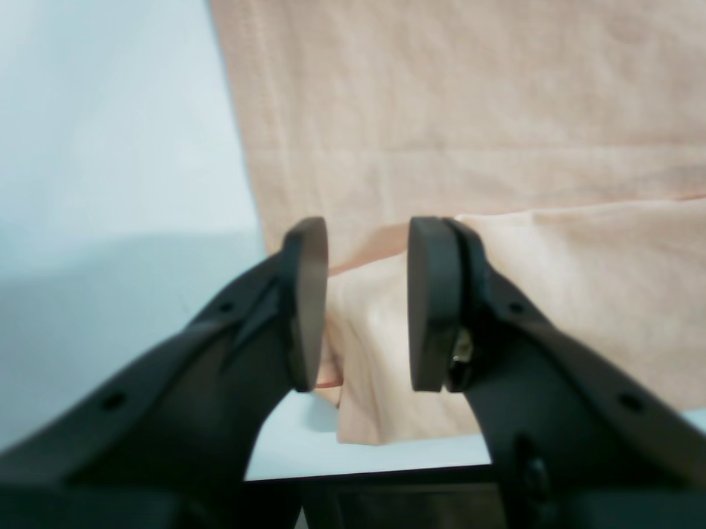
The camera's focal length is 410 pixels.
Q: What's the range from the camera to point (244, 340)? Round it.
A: 8 centimetres.
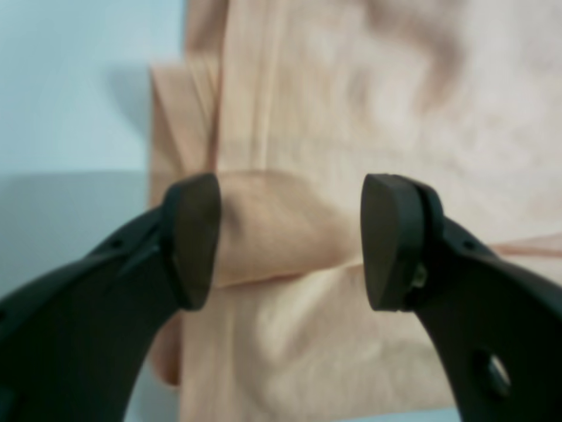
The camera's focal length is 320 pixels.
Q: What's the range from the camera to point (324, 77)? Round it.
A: 13 centimetres.
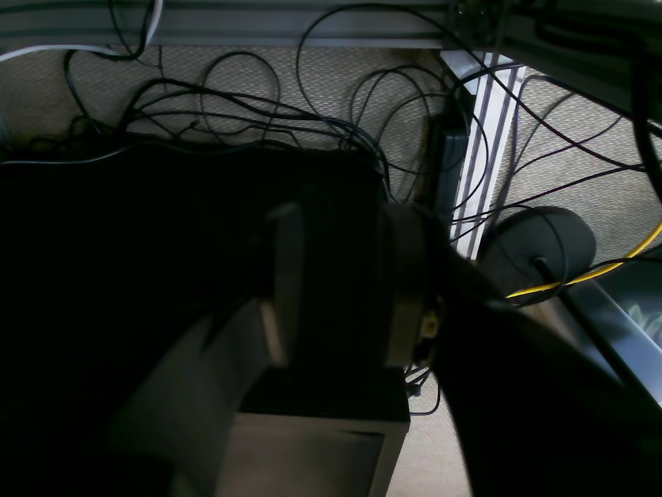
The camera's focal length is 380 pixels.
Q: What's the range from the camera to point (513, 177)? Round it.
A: 62 centimetres.
